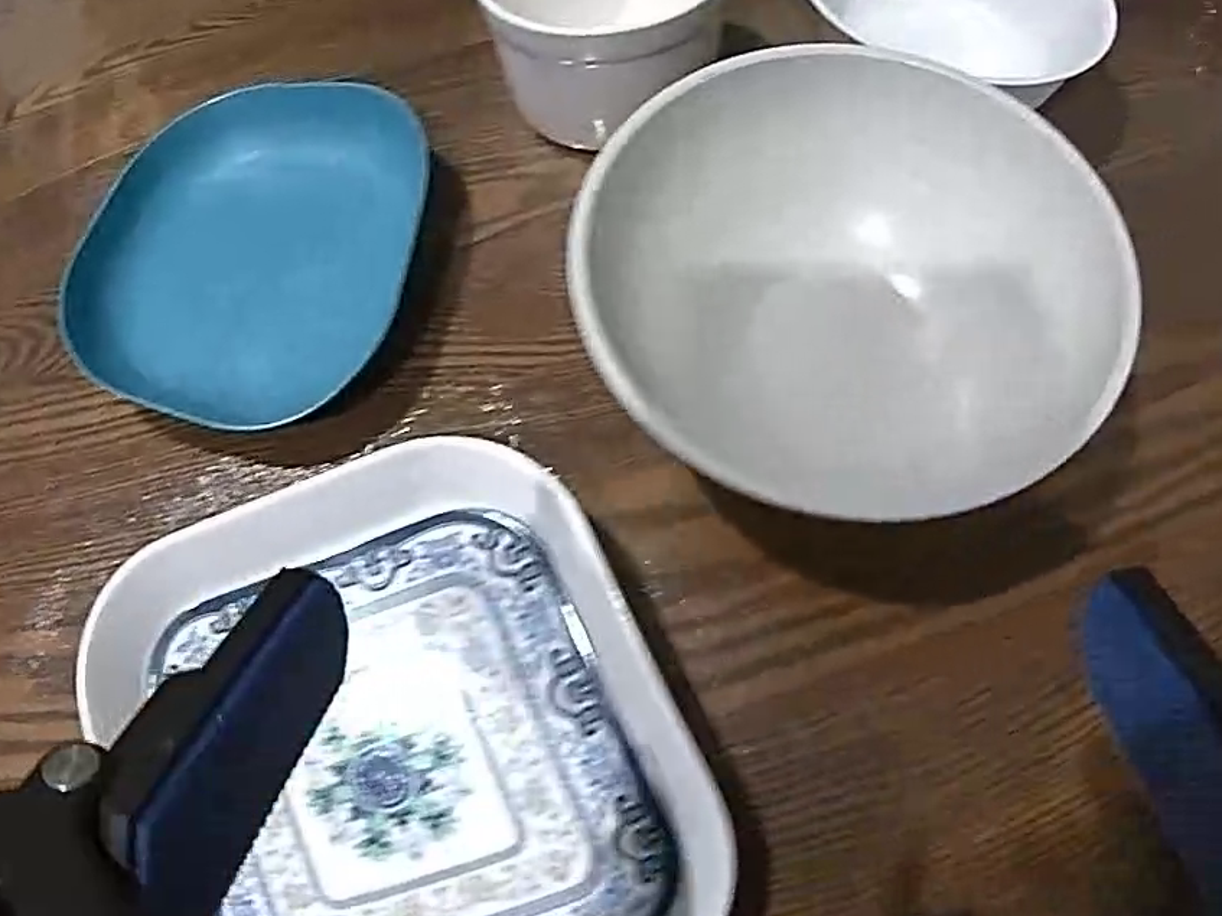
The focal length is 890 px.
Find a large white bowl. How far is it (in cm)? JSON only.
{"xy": [851, 284], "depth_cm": 26.5}
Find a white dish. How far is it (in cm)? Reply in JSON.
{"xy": [434, 538], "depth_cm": 21.7}
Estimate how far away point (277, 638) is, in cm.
9.1
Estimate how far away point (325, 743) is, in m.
0.188
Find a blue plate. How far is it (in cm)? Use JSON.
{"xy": [234, 277], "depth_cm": 26.6}
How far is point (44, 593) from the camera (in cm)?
20.7
